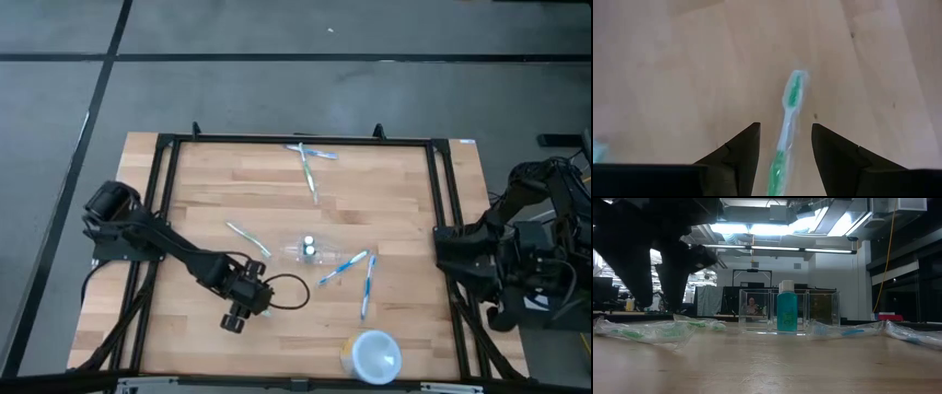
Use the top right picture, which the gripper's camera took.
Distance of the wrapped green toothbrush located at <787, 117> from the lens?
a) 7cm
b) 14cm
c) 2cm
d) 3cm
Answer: b
